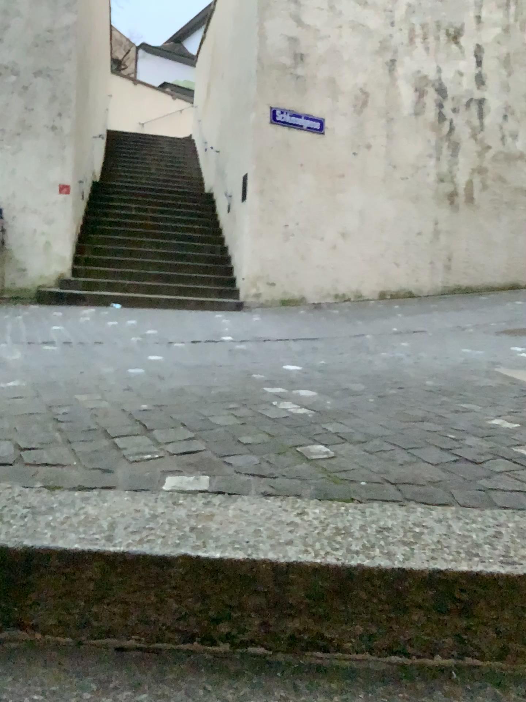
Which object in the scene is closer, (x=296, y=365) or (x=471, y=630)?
(x=471, y=630)

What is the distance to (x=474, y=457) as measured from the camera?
1.62m

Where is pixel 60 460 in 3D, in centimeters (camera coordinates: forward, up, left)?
(140, -28, 48)

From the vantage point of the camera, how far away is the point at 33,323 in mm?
4691

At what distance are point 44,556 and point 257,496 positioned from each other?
0.45 metres

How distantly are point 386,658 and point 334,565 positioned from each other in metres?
0.19

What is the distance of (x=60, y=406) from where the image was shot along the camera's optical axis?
187cm

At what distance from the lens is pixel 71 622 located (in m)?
1.02

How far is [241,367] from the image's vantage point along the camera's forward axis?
9.50 feet

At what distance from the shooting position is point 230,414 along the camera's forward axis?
1903mm

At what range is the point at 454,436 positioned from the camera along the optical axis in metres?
1.84

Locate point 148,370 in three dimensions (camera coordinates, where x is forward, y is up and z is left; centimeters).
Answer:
(265, -12, 51)

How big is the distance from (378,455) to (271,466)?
1.07ft

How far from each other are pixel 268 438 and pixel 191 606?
683mm

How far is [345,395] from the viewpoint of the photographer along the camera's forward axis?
2.36 meters

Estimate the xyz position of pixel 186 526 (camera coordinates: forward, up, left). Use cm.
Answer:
(112, -35, 14)

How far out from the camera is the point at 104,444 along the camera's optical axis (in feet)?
5.01

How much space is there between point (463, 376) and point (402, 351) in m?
0.87

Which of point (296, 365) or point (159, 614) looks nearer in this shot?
point (159, 614)

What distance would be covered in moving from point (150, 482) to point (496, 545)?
720 mm
